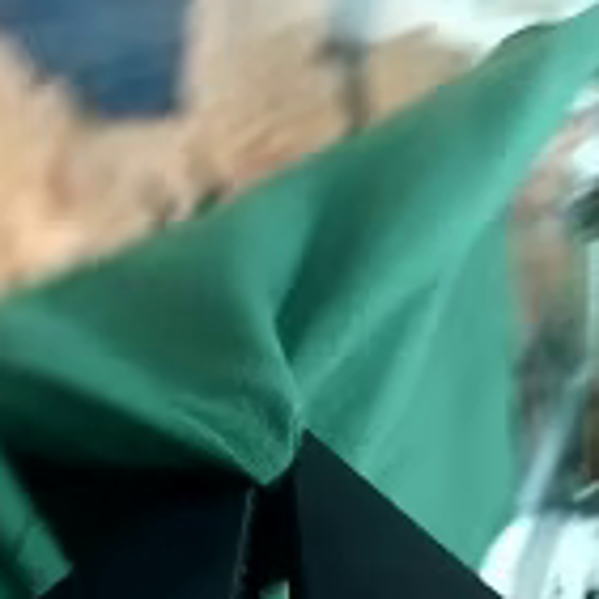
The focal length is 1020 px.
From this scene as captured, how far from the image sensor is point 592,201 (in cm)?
94.8

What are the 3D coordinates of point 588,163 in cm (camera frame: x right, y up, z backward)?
(27.8, 13.1, -99.0)

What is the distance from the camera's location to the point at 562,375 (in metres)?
0.993

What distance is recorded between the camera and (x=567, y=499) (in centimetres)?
102.4

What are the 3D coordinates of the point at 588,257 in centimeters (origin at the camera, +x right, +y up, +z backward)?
(25.9, 3.8, -92.4)

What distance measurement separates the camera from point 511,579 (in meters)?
0.836

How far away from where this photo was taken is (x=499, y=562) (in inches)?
31.35

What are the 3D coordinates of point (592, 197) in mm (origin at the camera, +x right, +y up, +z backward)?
(270, 94, -950)

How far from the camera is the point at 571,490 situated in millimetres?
1043

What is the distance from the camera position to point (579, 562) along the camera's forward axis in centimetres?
107.5

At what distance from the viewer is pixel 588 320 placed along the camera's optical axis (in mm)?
967

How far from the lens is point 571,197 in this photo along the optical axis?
937mm
